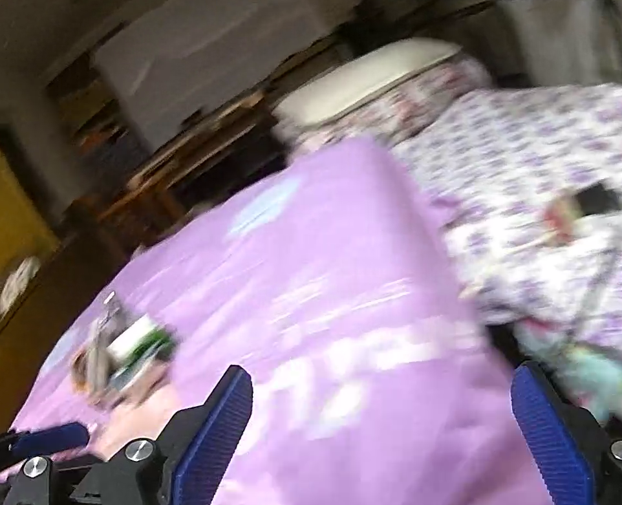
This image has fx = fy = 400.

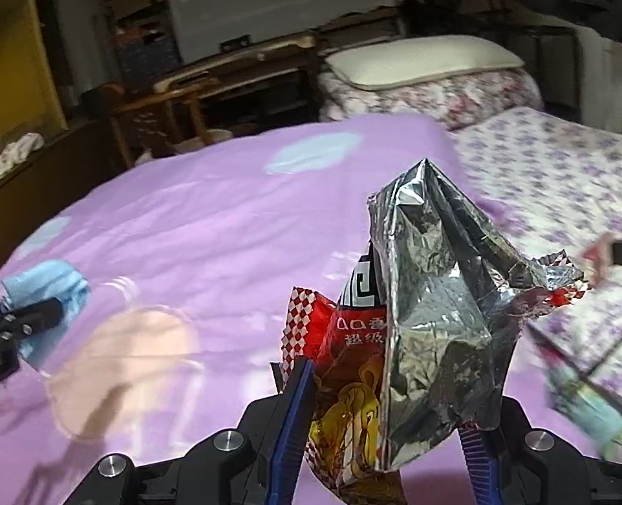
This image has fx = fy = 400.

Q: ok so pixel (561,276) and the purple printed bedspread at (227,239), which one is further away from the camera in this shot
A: The purple printed bedspread at (227,239).
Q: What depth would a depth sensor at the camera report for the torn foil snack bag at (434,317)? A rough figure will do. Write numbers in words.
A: Seven centimetres.
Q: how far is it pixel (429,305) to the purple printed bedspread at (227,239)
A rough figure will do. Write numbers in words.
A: Thirty-seven centimetres.
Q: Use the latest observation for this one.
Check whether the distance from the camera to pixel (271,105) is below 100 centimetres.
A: No.
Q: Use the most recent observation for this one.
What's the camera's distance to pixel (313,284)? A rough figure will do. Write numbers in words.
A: Thirty-two centimetres.
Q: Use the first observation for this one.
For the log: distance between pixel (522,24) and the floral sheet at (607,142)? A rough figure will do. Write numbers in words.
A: One hundred centimetres.
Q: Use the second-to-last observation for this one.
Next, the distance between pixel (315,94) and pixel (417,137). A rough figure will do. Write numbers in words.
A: Forty-two centimetres.
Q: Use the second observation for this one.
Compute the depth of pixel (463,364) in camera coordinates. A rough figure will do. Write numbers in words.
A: Seven centimetres.
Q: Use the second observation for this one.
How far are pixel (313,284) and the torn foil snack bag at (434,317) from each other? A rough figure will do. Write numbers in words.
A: Twenty-five centimetres.
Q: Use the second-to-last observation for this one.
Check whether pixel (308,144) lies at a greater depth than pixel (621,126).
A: Yes.
